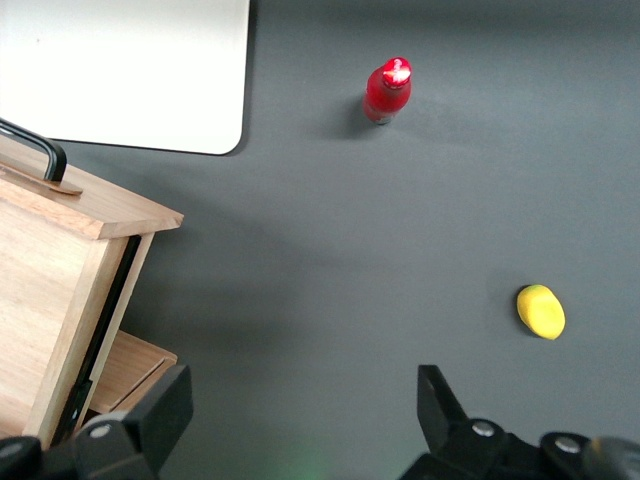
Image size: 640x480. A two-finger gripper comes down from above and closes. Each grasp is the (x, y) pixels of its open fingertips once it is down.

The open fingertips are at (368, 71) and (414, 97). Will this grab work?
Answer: Yes

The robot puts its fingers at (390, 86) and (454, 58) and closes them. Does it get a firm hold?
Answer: No

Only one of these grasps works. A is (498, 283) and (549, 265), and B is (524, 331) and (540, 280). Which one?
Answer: B

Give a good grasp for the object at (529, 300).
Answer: [[511, 319], [561, 301]]

